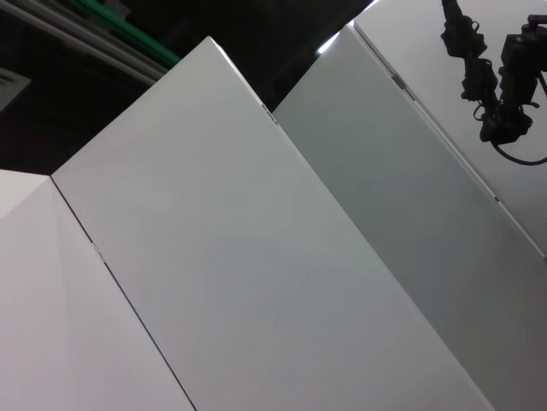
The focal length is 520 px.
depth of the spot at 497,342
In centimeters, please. 116.7 cm
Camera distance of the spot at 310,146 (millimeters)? 1388 mm
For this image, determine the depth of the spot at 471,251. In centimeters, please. 119.4 cm
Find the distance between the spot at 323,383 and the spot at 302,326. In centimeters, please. 8.8 cm
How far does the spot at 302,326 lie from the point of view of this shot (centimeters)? 79.9 cm
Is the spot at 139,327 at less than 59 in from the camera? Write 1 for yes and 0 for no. 1
